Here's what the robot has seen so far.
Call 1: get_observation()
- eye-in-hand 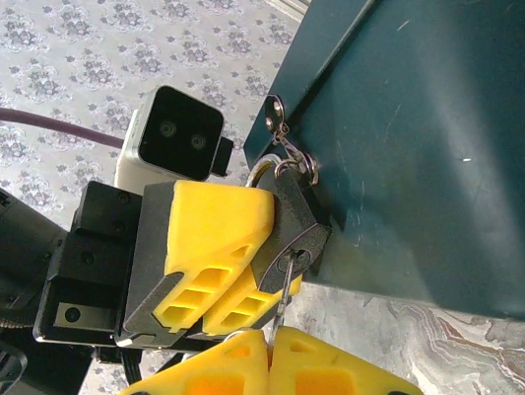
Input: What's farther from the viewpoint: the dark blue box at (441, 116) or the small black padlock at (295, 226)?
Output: The small black padlock
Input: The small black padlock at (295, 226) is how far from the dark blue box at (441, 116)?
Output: 5.9 cm
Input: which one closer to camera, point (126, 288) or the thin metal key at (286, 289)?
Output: The thin metal key at (286, 289)
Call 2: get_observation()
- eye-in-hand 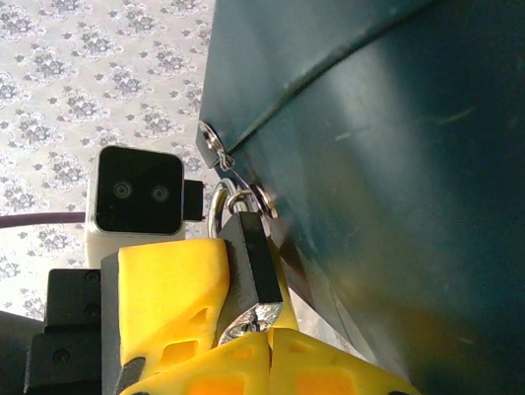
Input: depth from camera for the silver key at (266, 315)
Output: 9.7 cm
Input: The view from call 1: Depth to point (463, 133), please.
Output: 6.1 cm
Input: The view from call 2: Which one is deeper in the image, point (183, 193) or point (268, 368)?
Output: Point (183, 193)
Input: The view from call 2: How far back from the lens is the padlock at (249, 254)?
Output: 9.7 cm
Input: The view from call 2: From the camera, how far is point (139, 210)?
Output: 18.6 cm
